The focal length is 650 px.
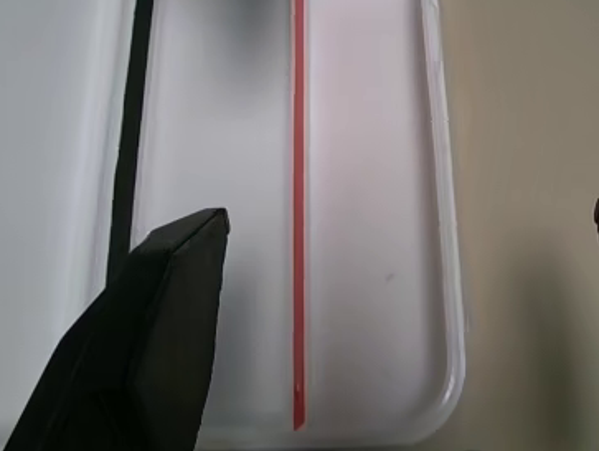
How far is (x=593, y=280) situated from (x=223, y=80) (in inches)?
4.53

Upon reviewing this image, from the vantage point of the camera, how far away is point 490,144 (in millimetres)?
175

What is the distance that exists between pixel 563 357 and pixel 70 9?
0.530ft

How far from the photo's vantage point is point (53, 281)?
16.4 cm

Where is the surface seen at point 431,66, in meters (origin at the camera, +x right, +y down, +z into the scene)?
(0.036, -0.044, 0.175)

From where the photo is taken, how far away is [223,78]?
189 millimetres

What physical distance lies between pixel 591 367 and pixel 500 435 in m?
0.03

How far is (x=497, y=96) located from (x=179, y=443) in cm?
12.9

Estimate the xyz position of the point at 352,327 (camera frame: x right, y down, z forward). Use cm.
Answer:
(1.3, 2.5, 16.2)

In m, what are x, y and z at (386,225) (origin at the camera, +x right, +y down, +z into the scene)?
(0.023, 0.000, 0.168)

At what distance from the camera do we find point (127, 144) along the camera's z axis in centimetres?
17.9

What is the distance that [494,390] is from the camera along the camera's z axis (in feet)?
0.50

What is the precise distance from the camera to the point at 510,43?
0.18m

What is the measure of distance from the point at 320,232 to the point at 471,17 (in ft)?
0.27

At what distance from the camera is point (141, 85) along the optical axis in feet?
0.61

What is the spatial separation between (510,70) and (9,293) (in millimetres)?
143

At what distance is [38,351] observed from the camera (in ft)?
0.52

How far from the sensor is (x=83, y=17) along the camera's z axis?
189 millimetres
